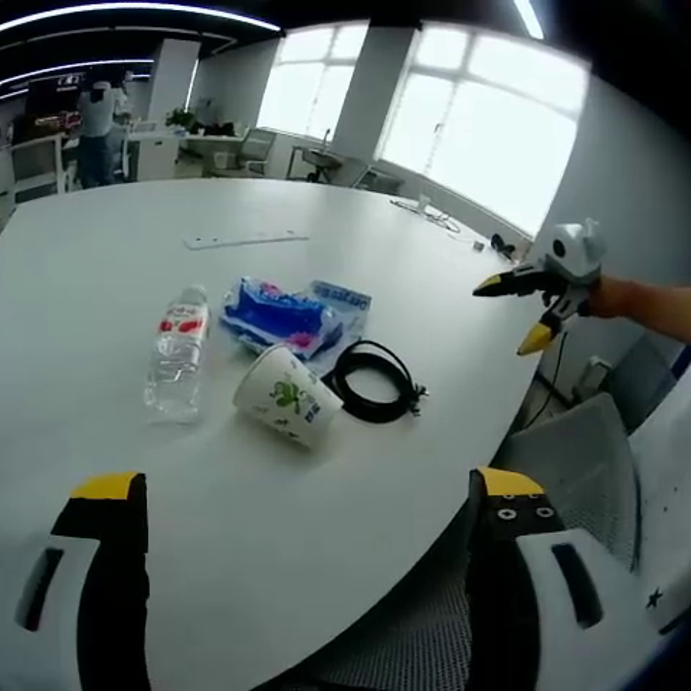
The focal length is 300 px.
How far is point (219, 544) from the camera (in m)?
0.185
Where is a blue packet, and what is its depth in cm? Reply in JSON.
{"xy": [297, 317], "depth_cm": 36.5}
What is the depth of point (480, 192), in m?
2.007
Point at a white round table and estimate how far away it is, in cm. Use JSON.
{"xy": [55, 288], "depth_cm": 34.0}
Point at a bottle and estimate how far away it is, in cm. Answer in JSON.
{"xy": [177, 353], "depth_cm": 25.2}
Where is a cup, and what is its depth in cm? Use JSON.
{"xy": [288, 396], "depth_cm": 24.8}
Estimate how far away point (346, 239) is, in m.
0.748
